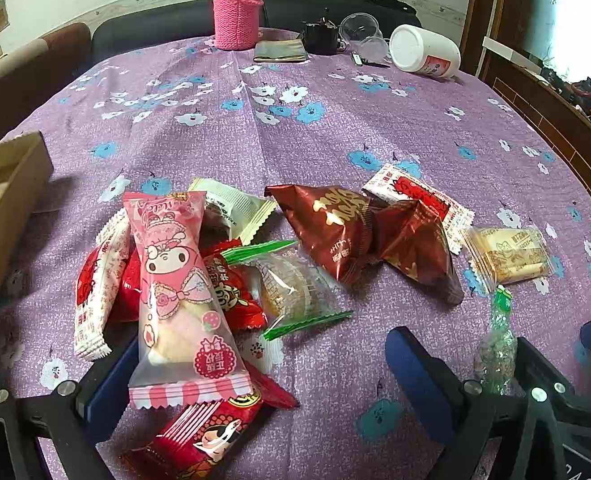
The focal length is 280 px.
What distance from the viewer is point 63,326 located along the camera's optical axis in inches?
3.87

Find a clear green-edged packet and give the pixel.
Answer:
(295,292)

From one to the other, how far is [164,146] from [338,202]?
14.1cm

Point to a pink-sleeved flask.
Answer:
(237, 10)

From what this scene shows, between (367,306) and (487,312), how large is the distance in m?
0.076

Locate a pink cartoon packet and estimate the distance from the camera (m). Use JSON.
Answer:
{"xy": [179, 296], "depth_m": 0.084}

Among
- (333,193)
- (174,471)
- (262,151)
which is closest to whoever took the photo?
(174,471)

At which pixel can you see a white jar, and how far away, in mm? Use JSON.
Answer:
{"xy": [425, 55], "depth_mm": 319}

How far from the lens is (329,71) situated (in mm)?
323

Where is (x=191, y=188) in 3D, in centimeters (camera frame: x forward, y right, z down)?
(14.7, -5.9, -3.0)

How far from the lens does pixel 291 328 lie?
0.322 feet

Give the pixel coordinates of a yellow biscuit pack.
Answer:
[510, 252]

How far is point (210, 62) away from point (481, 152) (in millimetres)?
386

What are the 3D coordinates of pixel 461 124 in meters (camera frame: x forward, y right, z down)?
(0.266, 0.201, -0.138)

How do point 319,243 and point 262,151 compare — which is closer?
point 319,243

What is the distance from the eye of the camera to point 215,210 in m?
0.132

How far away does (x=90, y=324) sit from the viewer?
0.082m

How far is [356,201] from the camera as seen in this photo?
126mm

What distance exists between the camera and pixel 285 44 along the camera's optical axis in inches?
15.07

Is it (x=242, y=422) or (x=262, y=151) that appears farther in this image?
(x=262, y=151)

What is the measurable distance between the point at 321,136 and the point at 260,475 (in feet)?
0.720

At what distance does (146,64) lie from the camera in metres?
0.356

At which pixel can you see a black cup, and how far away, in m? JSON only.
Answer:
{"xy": [322, 37], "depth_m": 0.370}
